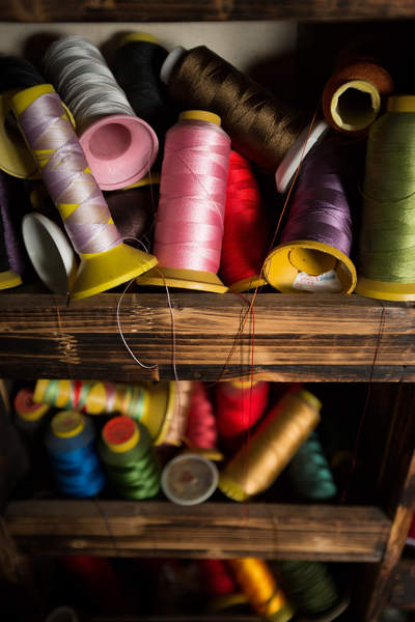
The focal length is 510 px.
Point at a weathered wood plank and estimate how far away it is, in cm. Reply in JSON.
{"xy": [198, 529], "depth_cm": 50.3}
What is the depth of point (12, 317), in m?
0.38
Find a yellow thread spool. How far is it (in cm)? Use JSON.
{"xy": [90, 262], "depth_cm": 37.9}
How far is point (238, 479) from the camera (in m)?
0.51
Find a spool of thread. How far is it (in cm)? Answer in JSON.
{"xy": [77, 194], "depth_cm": 37.1}
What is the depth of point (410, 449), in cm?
43.5
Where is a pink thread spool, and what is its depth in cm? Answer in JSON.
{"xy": [191, 205], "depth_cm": 39.5}
